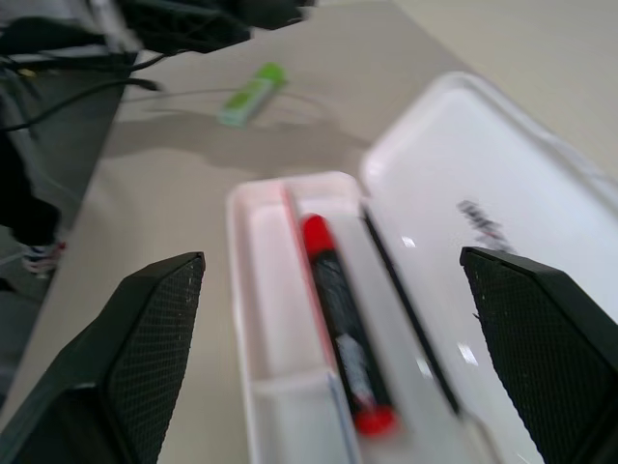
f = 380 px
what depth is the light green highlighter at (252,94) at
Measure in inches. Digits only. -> 14.3
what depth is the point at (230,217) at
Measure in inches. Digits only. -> 9.6
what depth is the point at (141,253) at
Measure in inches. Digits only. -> 9.4
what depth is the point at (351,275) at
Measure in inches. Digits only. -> 8.9
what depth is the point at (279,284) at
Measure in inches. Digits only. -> 8.9
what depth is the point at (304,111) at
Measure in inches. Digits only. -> 14.0
